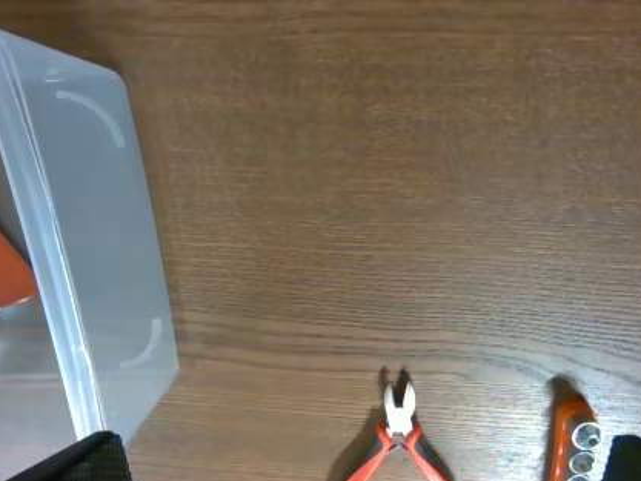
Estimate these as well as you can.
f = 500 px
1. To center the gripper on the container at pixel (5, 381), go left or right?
Left
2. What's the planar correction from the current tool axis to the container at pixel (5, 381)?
Left by 21 cm, then down by 11 cm
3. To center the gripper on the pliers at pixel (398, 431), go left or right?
Right
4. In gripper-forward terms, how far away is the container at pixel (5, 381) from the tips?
17 cm
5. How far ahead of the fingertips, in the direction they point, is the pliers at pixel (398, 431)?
14 cm
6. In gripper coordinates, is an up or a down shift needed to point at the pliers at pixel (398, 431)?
Down
